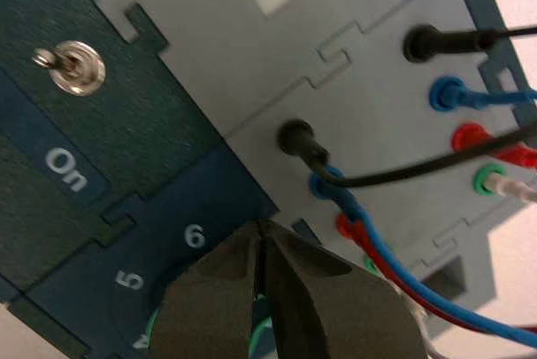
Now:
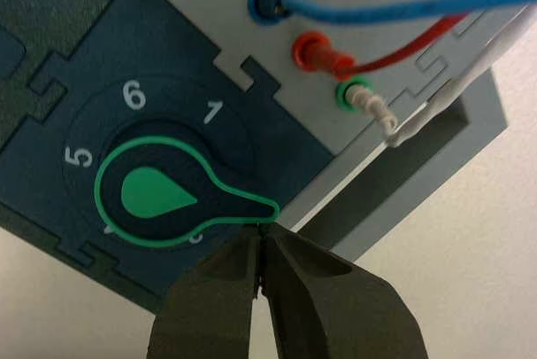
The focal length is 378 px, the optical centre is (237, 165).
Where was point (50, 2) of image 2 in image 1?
[144, 153]
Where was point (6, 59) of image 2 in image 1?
[90, 192]
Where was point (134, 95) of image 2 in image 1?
[195, 236]
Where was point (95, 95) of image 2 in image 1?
[160, 232]
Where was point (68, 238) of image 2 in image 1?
[96, 349]
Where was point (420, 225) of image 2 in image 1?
hidden
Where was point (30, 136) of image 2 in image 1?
[90, 258]
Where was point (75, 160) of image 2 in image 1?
[126, 283]
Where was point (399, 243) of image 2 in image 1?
hidden
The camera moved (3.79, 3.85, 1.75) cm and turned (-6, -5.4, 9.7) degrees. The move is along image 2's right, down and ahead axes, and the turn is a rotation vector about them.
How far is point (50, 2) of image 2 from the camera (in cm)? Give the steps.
Match in image 1: (144, 153)
Lens distortion: small
Without the rotation = (144, 153) rotated by (6, 5.4, -9.7) degrees = (176, 127)
Parallax in x = 176 − 50 = 126 px
Pixels from centre = 176 − 237 = -61 px
Depth = (focal length × move right − pixels from centre × move ahead) / parallax = (378 × 3.79 − (-61) × 1.75) / 126 = (1432.62 − (-106.75)) / 126 = 1539.37 / 126 = 12.2 cm
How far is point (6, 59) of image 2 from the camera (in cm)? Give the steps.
Match in image 1: (90, 192)
Lens distortion: small
Without the rotation = (90, 192) rotated by (6, 5.4, -9.7) degrees = (133, 173)
Parallax in x = 133 − 6 = 127 px
Pixels from centre = 133 − 237 = -104 px
Depth = (focal length × move right − pixels from centre × move ahead) / parallax = (378 × 3.79 − (-104) × 1.75) / 127 = (1432.62 − (-182)) / 127 = 1614.62 / 127 = 12.7 cm
